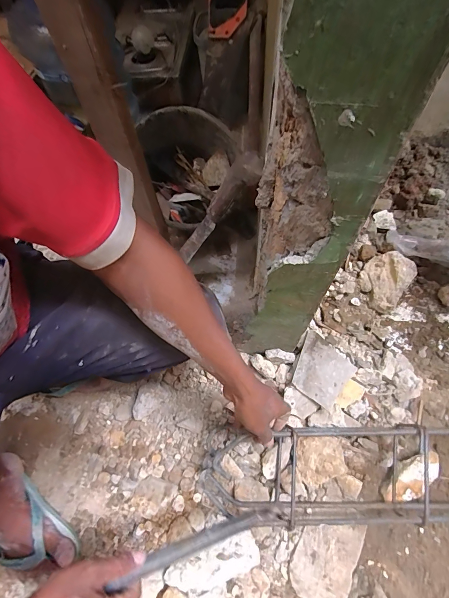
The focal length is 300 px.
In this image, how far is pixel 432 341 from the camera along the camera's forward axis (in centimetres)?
71.9

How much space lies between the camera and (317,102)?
0.18 m

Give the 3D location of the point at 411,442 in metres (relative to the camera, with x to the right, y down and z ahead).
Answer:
(0.373, 0.286, 0.603)

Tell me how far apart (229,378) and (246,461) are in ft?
0.83

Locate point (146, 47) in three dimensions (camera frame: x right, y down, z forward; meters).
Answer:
(-0.267, -0.864, 1.040)

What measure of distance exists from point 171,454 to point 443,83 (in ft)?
3.79

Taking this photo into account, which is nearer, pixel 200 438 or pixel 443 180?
pixel 200 438

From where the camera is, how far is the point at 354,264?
32.04 inches

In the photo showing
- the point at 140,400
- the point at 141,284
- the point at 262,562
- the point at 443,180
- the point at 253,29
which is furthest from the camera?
the point at 443,180

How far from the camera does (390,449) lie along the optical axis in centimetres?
59.4

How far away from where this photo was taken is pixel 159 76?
1.05m

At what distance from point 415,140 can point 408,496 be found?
984mm

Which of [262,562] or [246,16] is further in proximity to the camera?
[246,16]

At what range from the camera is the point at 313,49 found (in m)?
0.16

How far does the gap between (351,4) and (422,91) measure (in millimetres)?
64

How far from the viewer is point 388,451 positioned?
0.59m

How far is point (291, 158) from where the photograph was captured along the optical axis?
0.25 m

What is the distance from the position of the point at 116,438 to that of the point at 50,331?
0.34m

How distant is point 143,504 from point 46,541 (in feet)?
0.54

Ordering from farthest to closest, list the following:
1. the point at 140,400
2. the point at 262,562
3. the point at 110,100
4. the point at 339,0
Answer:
1. the point at 140,400
2. the point at 262,562
3. the point at 110,100
4. the point at 339,0

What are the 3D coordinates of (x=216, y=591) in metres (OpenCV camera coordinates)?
(-0.013, 0.478, 0.496)

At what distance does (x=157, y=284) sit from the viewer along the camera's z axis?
1.117ft

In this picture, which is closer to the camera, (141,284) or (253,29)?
(141,284)
